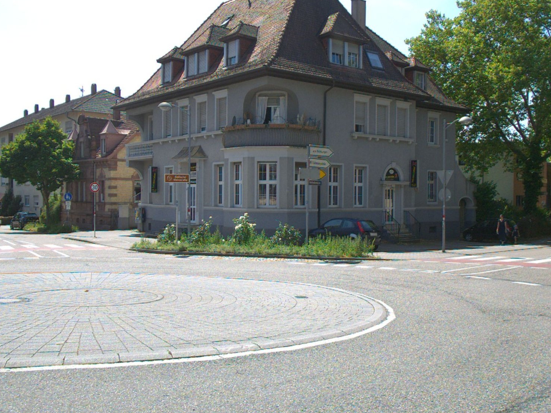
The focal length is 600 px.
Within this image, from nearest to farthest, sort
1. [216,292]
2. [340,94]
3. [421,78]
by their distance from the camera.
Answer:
[216,292] < [340,94] < [421,78]

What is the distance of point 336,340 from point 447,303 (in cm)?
430

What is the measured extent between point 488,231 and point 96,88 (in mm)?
51581

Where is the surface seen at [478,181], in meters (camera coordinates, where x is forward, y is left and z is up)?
(44.62, -15.00, 1.75)

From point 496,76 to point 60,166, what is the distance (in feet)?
110

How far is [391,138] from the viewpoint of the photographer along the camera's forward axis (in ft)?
116

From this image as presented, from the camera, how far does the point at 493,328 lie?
317 inches

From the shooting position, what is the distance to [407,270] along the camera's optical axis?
1719 cm

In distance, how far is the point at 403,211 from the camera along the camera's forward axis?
36120mm

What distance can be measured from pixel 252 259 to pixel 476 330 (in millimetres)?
13063

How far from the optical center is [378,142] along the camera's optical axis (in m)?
34.7

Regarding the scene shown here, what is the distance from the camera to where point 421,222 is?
3970 cm

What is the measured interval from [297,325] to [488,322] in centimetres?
299

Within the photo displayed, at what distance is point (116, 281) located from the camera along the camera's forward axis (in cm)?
1301

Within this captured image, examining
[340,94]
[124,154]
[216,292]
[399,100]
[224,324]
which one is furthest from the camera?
[124,154]

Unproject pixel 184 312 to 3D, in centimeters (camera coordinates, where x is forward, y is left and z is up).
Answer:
(861, 130, -146)

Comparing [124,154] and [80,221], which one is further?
[80,221]

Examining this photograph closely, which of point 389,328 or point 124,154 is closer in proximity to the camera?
point 389,328

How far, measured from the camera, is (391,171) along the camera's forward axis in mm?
35614

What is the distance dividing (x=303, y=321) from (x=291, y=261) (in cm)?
1235

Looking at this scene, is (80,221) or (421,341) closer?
(421,341)

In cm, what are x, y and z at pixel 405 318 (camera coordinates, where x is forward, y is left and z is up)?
(868, -188, -154)

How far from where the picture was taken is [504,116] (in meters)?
42.1
